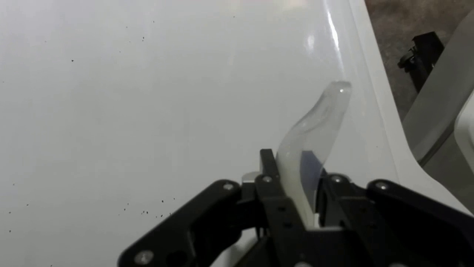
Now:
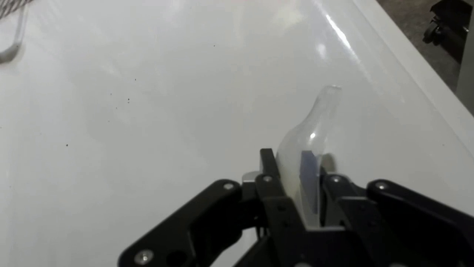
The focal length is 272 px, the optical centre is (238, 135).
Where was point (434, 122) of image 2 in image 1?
[378, 129]
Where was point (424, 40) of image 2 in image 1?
[399, 64]
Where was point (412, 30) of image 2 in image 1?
[392, 52]
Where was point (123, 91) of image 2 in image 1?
[138, 25]
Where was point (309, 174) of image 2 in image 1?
on the gripper
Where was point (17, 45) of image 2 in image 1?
out of view
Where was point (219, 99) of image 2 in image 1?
[226, 61]
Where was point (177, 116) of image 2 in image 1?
[184, 64]
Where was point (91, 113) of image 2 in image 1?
[100, 35]
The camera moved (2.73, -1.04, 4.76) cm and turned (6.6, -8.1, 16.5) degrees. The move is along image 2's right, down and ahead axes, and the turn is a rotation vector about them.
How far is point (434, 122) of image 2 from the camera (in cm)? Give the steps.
In image 1: (378, 129)
Lens distortion: small
Without the rotation = (378, 129) rotated by (-6.6, 8.1, -16.5) degrees = (426, 112)
Disparity in y = 112 − 122 = -10 px
Pixels from centre = 112 − 135 = -23 px
Depth = (focal length × move down − pixels from centre × move ahead) ÷ disparity = (272 × (-1.04) − (-23) × 4.76) ÷ (-10) = (-282.88 − (-109.48)) ÷ (-10) = -173.4 ÷ (-10) = 17.3 cm
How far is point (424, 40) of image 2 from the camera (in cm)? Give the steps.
In image 1: (399, 64)
Lens distortion: small
Without the rotation = (399, 64) rotated by (-6.6, 8.1, -16.5) degrees = (424, 41)
Disparity in y = 41 − 40 = 1 px, too small to triangulate
Depth by eye ≈ 110.2 cm
